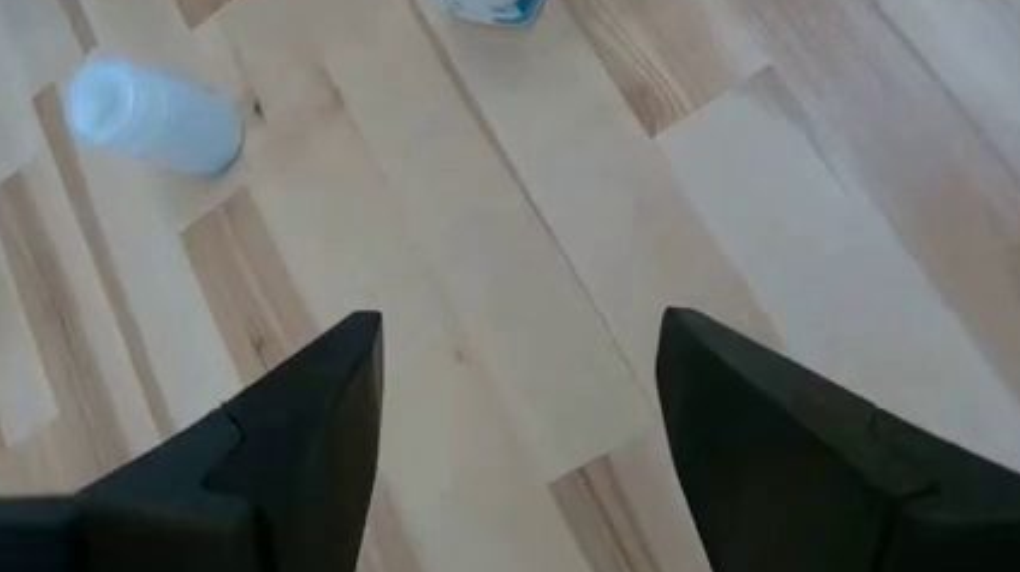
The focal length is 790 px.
What would you say the width of the white bottle located at (143, 114) is? (in cm)
Answer: 3.1
Actual length of the white bottle located at (143, 114), please. (in cm)
Answer: 6.5
What depth would a depth sensor at the camera report for the white bottle located at (143, 114)? (in cm)
Answer: 26.8
